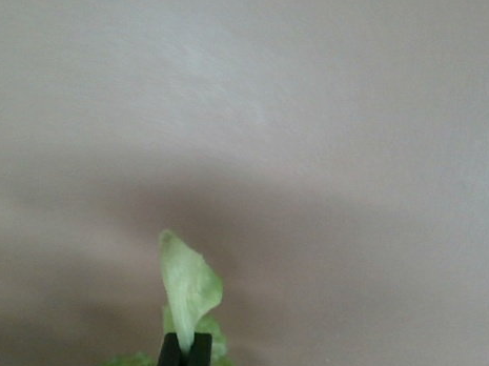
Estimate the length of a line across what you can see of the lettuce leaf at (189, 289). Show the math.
Real size ≈ 2.3 cm
Endpoints: (165, 292), (222, 286)
Size in pixels = √((222 - 165)² + (292 - 286)²) = 57 px
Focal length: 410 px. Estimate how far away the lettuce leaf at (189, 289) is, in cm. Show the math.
Distance from the camera = focal length × real size / size in pixels = 410 × 2.3 / 57 = 16.5 cm
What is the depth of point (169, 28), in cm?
21.3
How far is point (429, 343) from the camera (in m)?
0.247
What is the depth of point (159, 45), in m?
0.215
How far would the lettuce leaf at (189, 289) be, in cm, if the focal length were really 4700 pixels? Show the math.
Distance from the camera = focal length × real size / size in pixels = 4700 × 2.3 / 57 = 189.6 cm
